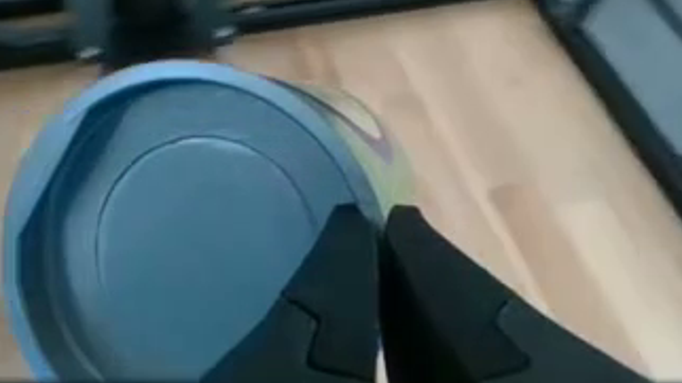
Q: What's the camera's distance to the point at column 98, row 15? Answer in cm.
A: Depth: 51.9 cm.
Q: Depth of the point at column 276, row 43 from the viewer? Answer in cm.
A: 57.6 cm, roughly.
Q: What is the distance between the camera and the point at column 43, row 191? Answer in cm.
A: About 11.5 cm.
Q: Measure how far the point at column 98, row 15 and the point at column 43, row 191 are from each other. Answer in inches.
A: The distance is about 17.7 in.
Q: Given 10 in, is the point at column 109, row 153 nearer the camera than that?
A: Yes
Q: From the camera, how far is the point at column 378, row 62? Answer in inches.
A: About 23.1 in from the camera.
